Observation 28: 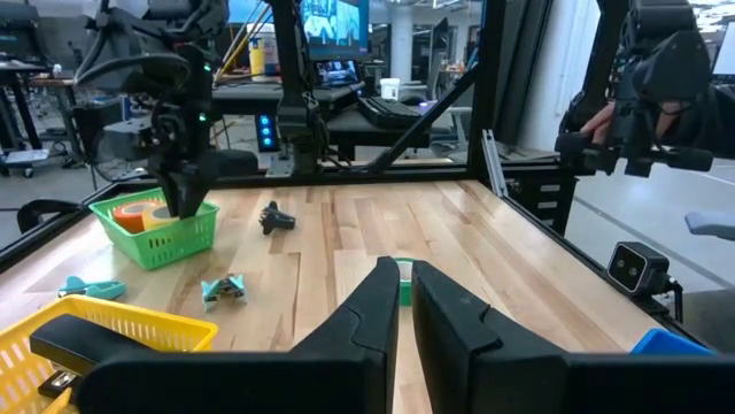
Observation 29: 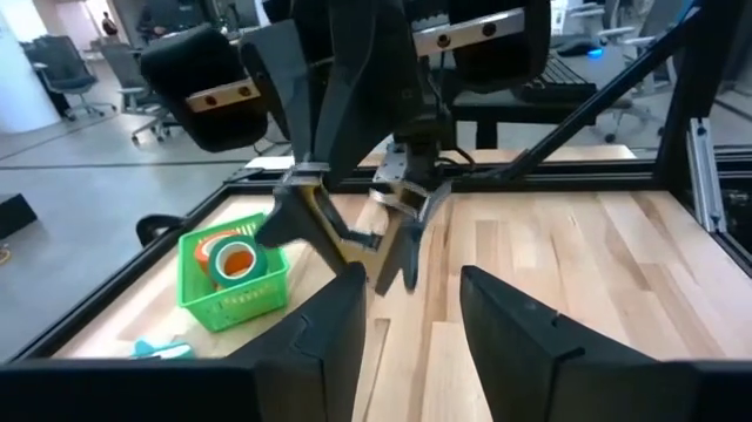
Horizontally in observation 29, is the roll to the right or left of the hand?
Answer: left
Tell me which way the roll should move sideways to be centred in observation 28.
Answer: right
